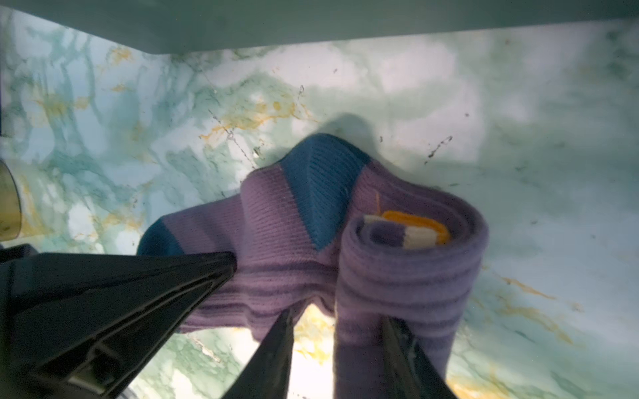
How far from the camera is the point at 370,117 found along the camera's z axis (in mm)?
108

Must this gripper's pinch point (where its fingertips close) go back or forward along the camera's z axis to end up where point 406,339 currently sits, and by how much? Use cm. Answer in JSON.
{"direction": "back", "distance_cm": 1.9}

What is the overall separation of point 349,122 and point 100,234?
25.7cm

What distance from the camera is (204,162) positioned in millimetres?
151

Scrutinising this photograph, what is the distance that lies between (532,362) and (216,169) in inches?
7.48

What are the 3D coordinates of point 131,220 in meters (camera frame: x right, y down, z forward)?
(-0.175, 0.021, 0.189)

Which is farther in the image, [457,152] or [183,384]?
[183,384]

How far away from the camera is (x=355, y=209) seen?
10.2 centimetres

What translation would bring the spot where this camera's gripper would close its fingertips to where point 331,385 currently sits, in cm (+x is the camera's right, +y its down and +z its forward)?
(-0.2, 5.8, 3.9)

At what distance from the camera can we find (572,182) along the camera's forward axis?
0.084 metres

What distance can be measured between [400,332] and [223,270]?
106 millimetres

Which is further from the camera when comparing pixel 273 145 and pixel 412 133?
pixel 273 145

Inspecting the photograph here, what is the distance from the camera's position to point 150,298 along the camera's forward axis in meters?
0.101

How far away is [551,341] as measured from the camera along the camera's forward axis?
9.2cm

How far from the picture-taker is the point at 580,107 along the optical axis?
81mm

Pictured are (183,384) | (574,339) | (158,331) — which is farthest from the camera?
(183,384)

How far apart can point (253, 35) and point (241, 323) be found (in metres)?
0.157

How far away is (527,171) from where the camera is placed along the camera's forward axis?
8.9 cm

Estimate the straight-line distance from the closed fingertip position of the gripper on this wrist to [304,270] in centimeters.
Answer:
2.5

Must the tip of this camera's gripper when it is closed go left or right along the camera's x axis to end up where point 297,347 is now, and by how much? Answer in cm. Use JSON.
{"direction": "left", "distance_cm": 2.4}

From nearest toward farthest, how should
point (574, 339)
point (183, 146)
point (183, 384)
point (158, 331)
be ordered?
point (574, 339) < point (158, 331) < point (183, 146) < point (183, 384)

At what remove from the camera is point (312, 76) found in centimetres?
11.6

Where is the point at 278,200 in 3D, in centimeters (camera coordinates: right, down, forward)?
(-2.9, 0.3, 11.3)

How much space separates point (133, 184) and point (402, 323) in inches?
8.69

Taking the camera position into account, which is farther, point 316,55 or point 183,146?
point 183,146

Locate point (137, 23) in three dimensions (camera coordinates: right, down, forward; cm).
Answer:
(-9.2, -7.3, 10.2)

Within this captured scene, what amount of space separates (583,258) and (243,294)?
6.03 inches
